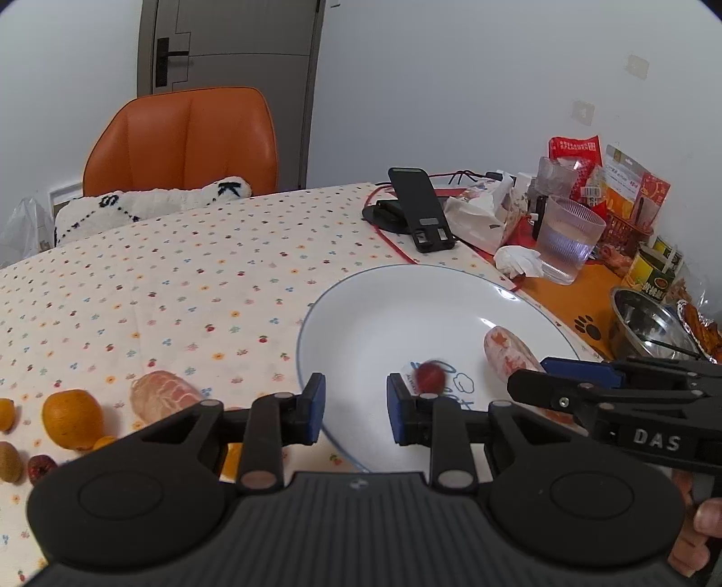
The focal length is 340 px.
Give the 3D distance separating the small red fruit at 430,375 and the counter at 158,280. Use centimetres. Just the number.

26.3

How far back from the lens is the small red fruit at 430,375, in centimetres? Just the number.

22.6

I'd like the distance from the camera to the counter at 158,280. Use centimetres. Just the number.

28.7

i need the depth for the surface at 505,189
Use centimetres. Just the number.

40.1

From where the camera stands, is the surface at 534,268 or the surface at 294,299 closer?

surface at 294,299

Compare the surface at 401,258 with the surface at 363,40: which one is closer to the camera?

surface at 401,258

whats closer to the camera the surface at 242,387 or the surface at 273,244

surface at 242,387

